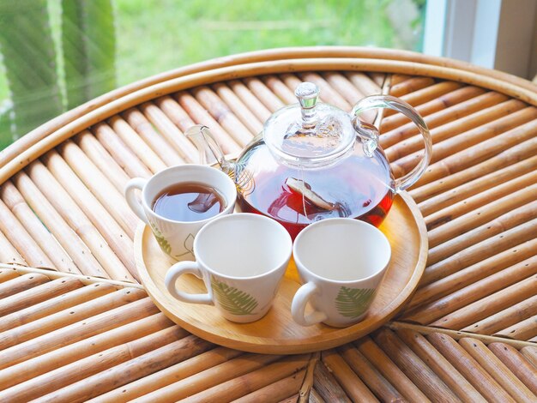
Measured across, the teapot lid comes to 8.3 cm.
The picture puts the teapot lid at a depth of 99.6 cm.
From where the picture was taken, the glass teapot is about 98.9 cm away.
